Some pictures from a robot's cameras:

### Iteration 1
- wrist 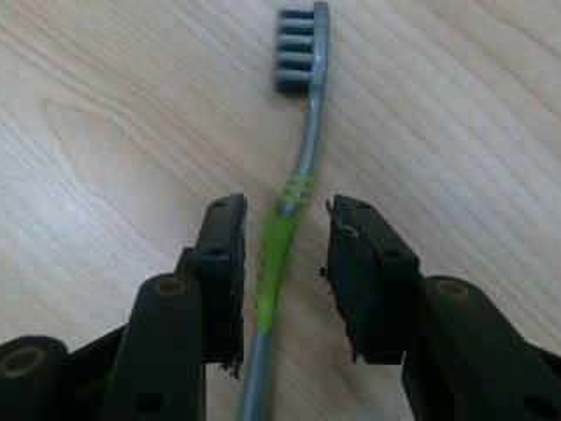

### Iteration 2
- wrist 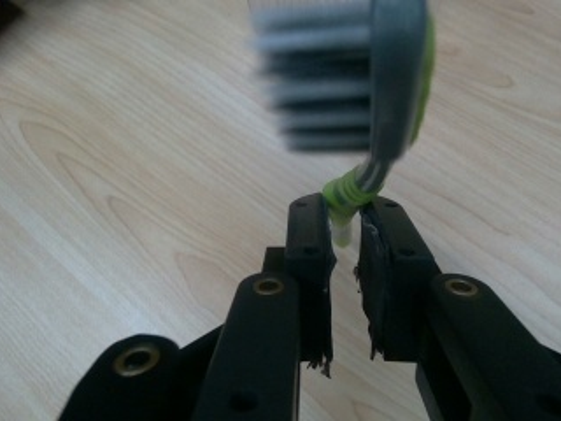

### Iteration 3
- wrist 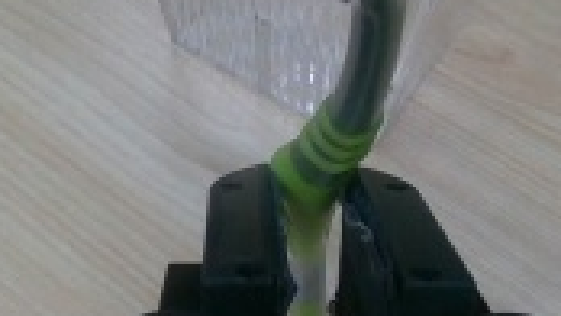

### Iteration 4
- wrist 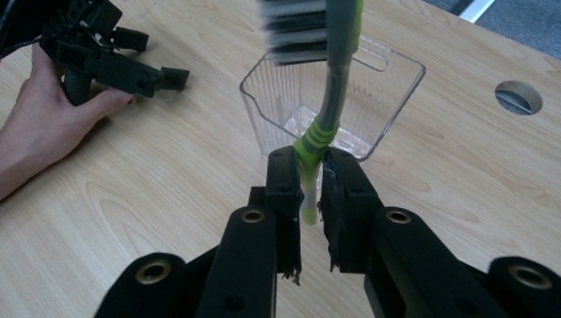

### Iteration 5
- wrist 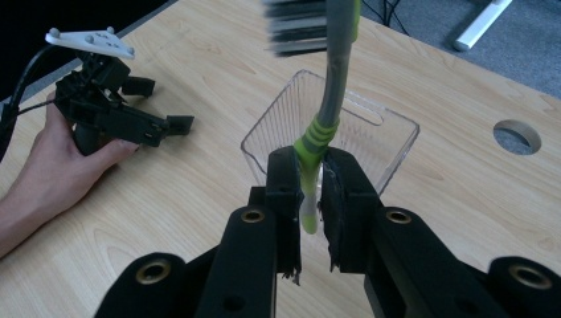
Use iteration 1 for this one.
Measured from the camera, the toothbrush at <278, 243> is 0.126 meters away.
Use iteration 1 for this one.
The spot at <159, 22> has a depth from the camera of 0.126 meters.
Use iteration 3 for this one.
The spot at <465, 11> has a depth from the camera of 0.302 meters.
